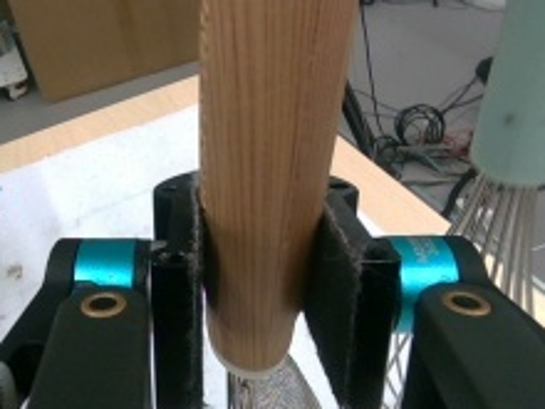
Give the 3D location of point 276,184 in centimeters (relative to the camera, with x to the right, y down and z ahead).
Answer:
(0.0, -0.3, 8.2)

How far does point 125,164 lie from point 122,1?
147.3cm

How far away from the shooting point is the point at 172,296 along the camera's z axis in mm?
77

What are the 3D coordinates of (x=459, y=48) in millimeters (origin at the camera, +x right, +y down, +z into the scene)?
(699, -595, 2155)

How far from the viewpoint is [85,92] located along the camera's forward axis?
6.642 feet

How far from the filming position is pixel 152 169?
0.628 meters

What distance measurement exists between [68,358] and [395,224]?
0.516 metres

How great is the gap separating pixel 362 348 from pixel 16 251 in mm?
535

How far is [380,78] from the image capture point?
80.08 inches

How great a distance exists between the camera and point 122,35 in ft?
6.443

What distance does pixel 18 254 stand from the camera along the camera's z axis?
20.99 inches

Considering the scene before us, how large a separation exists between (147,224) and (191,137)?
15.9cm

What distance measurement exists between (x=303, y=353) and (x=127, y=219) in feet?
0.795

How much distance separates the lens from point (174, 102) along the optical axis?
0.754m

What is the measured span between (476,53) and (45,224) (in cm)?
194.5

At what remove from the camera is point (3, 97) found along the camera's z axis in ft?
6.633

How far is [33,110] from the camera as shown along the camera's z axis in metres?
1.938

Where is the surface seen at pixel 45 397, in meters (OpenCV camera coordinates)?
(-0.023, 0.019, 0.051)
